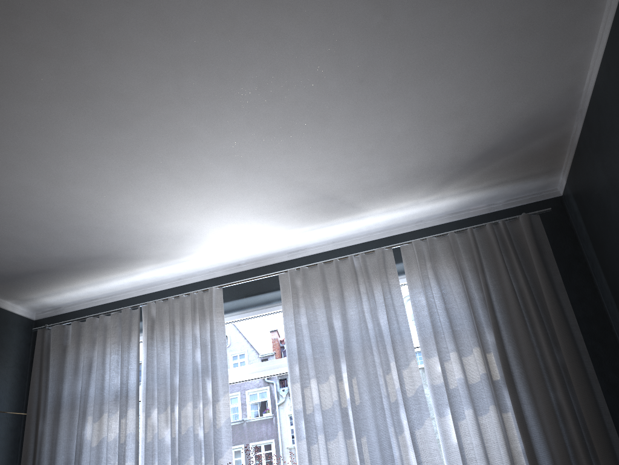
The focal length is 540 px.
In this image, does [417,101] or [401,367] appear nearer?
[417,101]

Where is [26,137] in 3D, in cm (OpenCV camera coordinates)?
(-138, -50, 261)

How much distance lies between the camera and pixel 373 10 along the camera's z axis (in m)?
2.19

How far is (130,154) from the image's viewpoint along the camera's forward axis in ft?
9.27

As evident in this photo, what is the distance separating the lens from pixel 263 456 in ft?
12.4

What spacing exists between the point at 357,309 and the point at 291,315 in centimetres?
48

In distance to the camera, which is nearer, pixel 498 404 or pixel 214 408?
pixel 498 404

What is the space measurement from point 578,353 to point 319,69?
7.21 feet

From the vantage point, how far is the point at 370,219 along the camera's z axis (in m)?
3.80

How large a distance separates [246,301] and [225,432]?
1.01 meters

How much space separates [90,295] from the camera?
4367 millimetres

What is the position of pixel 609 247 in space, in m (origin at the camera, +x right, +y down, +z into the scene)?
(1.71, 0.04, 3.06)

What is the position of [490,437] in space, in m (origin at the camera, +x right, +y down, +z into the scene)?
(1.03, 1.12, 3.06)

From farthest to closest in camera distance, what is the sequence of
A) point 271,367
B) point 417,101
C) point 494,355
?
point 271,367 > point 494,355 > point 417,101

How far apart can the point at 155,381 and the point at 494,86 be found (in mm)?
2923

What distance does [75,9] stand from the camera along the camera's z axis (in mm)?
2018

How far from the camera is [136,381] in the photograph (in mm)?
3862

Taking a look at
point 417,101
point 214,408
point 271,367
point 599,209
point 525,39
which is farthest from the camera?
point 271,367

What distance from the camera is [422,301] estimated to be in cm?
353

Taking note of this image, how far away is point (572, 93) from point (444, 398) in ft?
6.12

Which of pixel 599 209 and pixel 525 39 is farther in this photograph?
pixel 599 209

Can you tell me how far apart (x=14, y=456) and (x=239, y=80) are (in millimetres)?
3413

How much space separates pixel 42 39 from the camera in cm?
212
